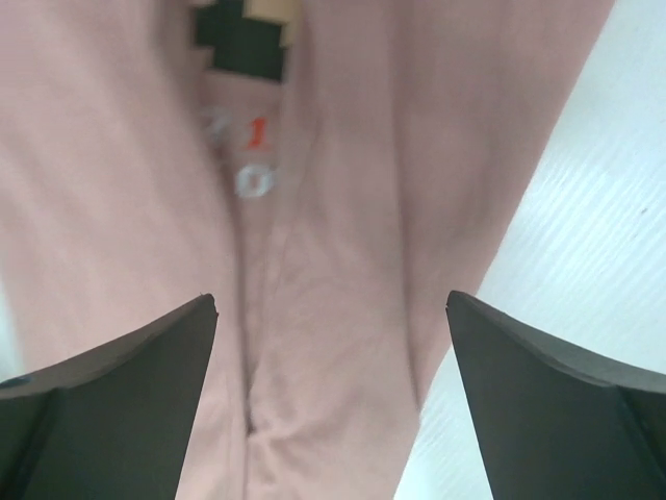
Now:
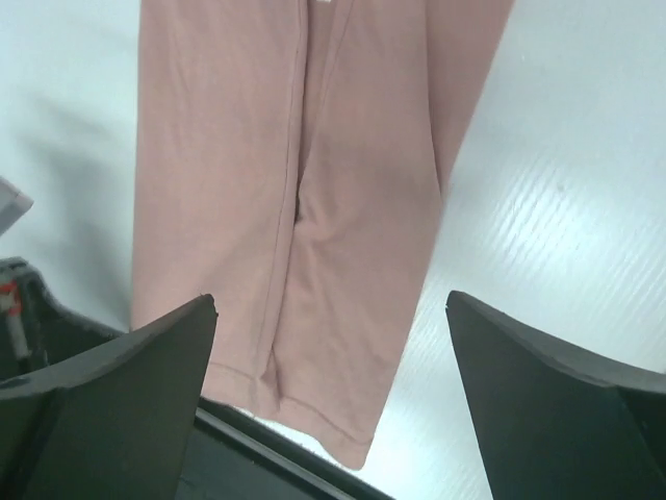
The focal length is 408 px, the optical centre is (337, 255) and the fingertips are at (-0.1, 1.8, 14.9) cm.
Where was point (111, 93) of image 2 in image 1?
out of view
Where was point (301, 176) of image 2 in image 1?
[248, 391]
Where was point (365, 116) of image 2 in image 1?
[323, 330]
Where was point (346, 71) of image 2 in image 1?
[294, 284]
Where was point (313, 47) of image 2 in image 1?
[247, 257]
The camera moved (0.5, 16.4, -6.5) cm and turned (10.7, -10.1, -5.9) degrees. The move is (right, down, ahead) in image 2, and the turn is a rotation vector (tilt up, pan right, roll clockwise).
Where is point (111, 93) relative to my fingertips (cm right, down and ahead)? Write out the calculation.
Match in image 1: out of view, so can't triangulate
Depth ≈ 29.6 cm
Right of the camera ≈ -16.6 cm
Down from the camera ≈ -11.9 cm
Offset = (right, down, depth) - fingertips = (-16.6, -11.9, 29.6) - (-0.1, 1.8, 14.9) = (-16.5, -13.7, 14.7) cm
Between the fingers? no
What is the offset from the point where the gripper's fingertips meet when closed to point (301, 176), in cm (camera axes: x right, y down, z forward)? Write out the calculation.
Match in image 1: (248, 391)
Lens distortion: small
With the camera's turn undone = (248, 391) rotated by (-10.7, 10.1, 5.9) degrees = (299, 470)
Shift in y = 470 - 176 = 294 px
Pixels from centre = 470 - 255 = 215 px
Depth = (focal length × move down - pixels from centre × move ahead) / shift = (408 × 16.4 - 215 × (-6.5)) / 294 = (6691.2 - (-1397.5)) / 294 = 8088.7 / 294 = 27.5 cm
Right of the camera = (x - centre x) × depth / focal length = (301 - 337) × 27.5 / 408 = -2.4 cm
Down from the camera = (y - centre y) × depth / focal length = (176 - 255) × 27.5 / 408 = -5.3 cm
Offset = (right, down, depth) - fingertips = (-2.4, -5.3, 27.5) - (-0.1, 1.8, 14.9) = (-2.3, -7.1, 12.6) cm
Between the fingers? no
